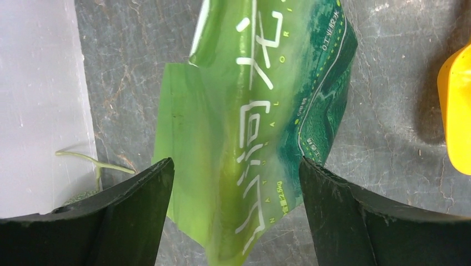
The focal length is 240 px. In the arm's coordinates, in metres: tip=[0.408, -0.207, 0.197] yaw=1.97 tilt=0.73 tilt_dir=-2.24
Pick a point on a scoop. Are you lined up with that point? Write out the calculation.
Scoop: pixel (454, 80)
Going straight down, the gripper lands at: (236, 163)
Gap right in the picture ≈ 0.147 m
Gap up in the picture ≈ 0.048 m
Picture right, in the arm's axes = (cos(yaw), sin(yaw)) = (cos(1.97), sin(1.97)) = (-0.389, 0.921)
Picture up, in the arm's axes = (-sin(yaw), cos(yaw)) = (-0.921, -0.389)
Move = gap right × picture right + gap up × picture up = 0.147 × (-0.389, 0.921) + 0.048 × (-0.921, -0.389) = (-0.101, 0.117) m
New position = tip + move = (0.408, -0.207) + (-0.101, 0.117) = (0.307, -0.090) m
Distance to move = √((-0.101)² + 0.117²) = 0.155 m
Lined up (within 0.02 m)? 0.155 ≥ 0.02, so no
